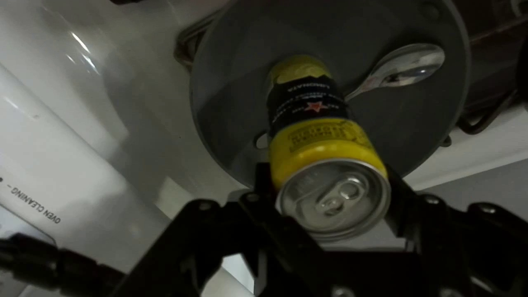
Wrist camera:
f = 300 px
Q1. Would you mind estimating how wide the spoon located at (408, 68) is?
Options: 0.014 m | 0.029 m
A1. 0.029 m

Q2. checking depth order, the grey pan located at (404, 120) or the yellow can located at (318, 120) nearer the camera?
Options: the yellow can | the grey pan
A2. the yellow can

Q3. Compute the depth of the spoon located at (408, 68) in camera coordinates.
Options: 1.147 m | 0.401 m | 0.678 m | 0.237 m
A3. 0.237 m

